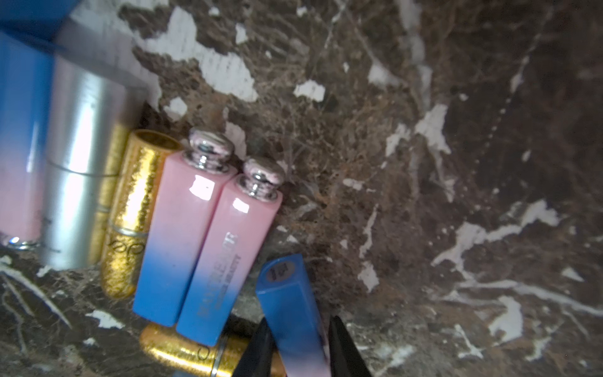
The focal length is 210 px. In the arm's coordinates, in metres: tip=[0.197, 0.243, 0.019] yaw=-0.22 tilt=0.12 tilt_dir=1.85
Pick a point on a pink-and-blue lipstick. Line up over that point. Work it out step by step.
Pink-and-blue lipstick: at (290, 303)
Spot straight below the gripper: (300, 309)
Error right in the picture ≈ -0.003 m
Error up in the picture ≈ 0.013 m
Picture right, in the arm's axes = (cos(yaw), sin(yaw)) = (cos(-0.22), sin(-0.22)) = (0.976, -0.218)
Picture up, in the arm's axes = (-sin(yaw), cos(yaw)) = (0.218, 0.976)
Move = error right × picture right + error up × picture up = -0.003 × (0.976, -0.218) + 0.013 × (0.218, 0.976) = (0.000, 0.013) m
Target = tip + move = (0.197, 0.243) + (0.000, 0.013) = (0.197, 0.256) m
Distance to move = √(0.000² + 0.013²) = 0.013 m
Lined up before moving (within 0.02 m)? 0.013 < 0.02, so yes
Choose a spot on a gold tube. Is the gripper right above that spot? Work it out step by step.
Gold tube: at (182, 352)
Spot straight below the gripper: (300, 309)
Error right in the picture ≈ -0.056 m
Error up in the picture ≈ -0.024 m
Picture right, in the arm's axes = (cos(yaw), sin(yaw)) = (cos(-0.22), sin(-0.22)) = (0.976, -0.218)
Picture up, in the arm's axes = (-sin(yaw), cos(yaw)) = (0.218, 0.976)
Move = error right × picture right + error up × picture up = -0.056 × (0.976, -0.218) + (-0.024) × (0.218, 0.976) = (-0.060, -0.011) m
Target = tip + move = (0.197, 0.243) + (-0.060, -0.011) = (0.137, 0.232) m
Distance to move = √((-0.060)² + (-0.011)²) = 0.061 m
Lined up (within 0.02 m)? 0.061 ≥ 0.02, so no
